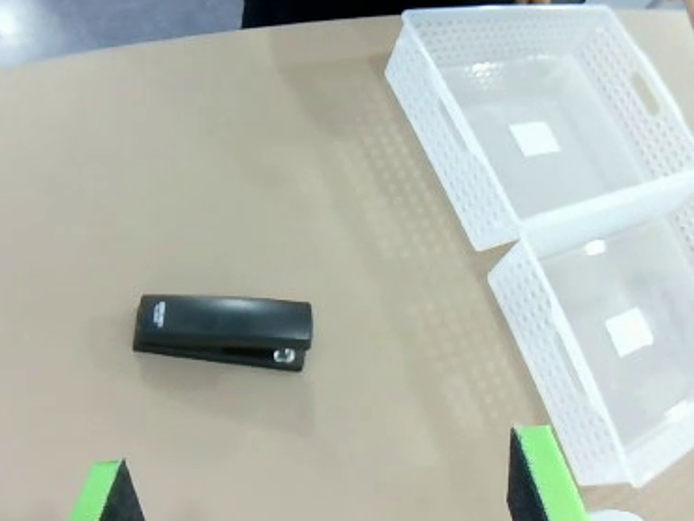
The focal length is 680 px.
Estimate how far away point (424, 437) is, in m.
0.48
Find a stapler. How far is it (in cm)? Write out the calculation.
Position in the image: (224, 332)
Edge pixels: (136, 320), (312, 338)
Size in pixels = √((312 − 136)² + (338 − 320)²) = 177 px
Physical size ≈ 11.3 cm
Distance from the camera = focal length × physical size ÷ size in pixels = 680 × 11.3 ÷ 177 = 43.4 cm
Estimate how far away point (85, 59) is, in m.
0.54
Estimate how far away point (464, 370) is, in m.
0.51
